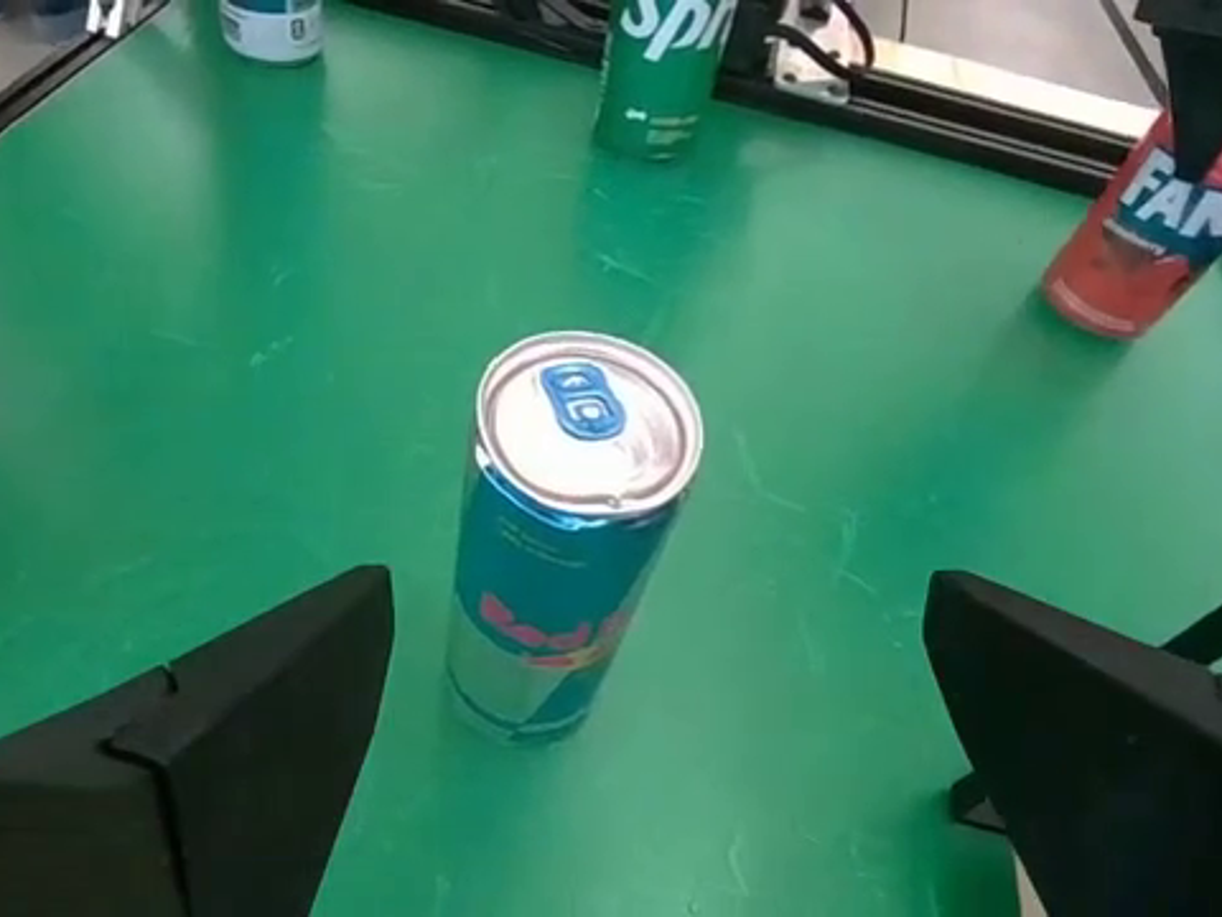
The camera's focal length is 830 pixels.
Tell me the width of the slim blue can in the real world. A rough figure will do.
I'd put it at 48 mm.
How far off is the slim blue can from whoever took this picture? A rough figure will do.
Somewhere near 171 mm.
